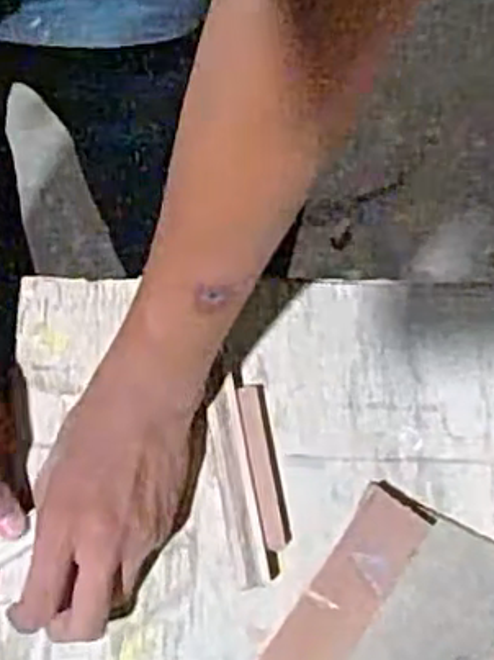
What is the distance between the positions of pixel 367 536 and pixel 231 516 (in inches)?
2.99

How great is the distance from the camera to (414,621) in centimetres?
53.1

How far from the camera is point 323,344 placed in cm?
60.5

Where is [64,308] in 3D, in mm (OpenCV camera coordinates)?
(-115, -13, 595)

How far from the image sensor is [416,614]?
0.532m

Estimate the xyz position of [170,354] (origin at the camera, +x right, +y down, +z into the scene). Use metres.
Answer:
(-0.038, 0.013, 0.472)

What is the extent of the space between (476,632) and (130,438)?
0.218 metres

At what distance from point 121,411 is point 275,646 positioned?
150 millimetres

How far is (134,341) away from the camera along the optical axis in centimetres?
48.3

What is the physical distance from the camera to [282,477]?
56.9 cm

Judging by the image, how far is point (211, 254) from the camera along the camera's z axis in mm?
417

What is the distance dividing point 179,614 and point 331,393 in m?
0.163

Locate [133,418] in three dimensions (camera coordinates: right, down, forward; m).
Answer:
(-0.059, 0.046, 0.493)

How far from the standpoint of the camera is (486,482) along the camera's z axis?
0.578 m

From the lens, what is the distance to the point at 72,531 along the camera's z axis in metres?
0.481

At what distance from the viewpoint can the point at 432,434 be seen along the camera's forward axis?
0.588m

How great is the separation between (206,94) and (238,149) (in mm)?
30
